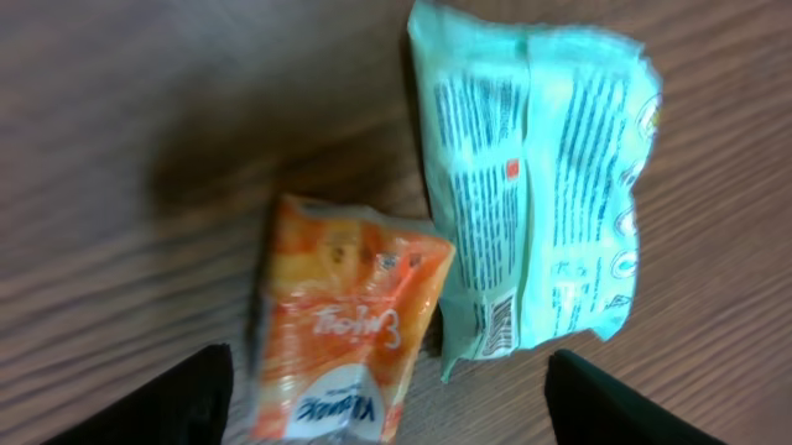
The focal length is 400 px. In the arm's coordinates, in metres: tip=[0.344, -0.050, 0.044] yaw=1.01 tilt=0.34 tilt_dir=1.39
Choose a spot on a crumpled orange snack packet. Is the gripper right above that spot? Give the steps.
Crumpled orange snack packet: pixel (348, 326)
Spot straight below the gripper: (362, 309)
Gap right in the picture: about -0.005 m
Gap up in the picture: about -0.005 m
Picture right, in the arm's axes = (cos(yaw), sin(yaw)) = (cos(1.01), sin(1.01)) = (0.532, 0.847)
Picture up, in the arm's axes = (-sin(yaw), cos(yaw)) = (-0.847, 0.532)
Move = gap right * picture right + gap up * picture up = -0.005 * (0.532, 0.847) + (-0.005) * (-0.847, 0.532) = (0.002, -0.007) m
New position = tip + move = (0.344, -0.050) + (0.002, -0.007) = (0.346, -0.057) m
Length of the move = sqrt(0.002^2 + (-0.007)^2) = 0.007 m
Lined up (within 0.02 m)? 0.007 < 0.02, so yes
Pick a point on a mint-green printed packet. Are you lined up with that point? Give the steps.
Mint-green printed packet: pixel (532, 186)
Spot straight below the gripper: (362, 309)
Gap right in the picture: about 0.058 m
Gap up in the picture: about 0.034 m
Picture right, in the arm's axes = (cos(yaw), sin(yaw)) = (cos(1.01), sin(1.01)) = (0.532, 0.847)
Picture up, in the arm's axes = (-sin(yaw), cos(yaw)) = (-0.847, 0.532)
Move = gap right * picture right + gap up * picture up = 0.058 * (0.532, 0.847) + 0.034 * (-0.847, 0.532) = (0.002, 0.067) m
New position = tip + move = (0.344, -0.050) + (0.002, 0.067) = (0.346, 0.017) m
Length of the move = sqrt(0.002^2 + 0.067^2) = 0.067 m
Lined up (within 0.02 m)? 0.067 >= 0.02, so no
